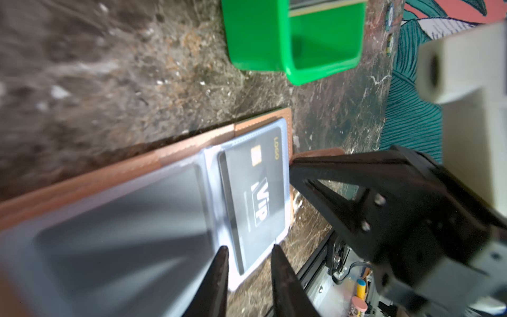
remaining fingertip advance to the black VIP card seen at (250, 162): 3 centimetres.
the black VIP card above/below tool axis (wrist cam): Up 3 centimetres.
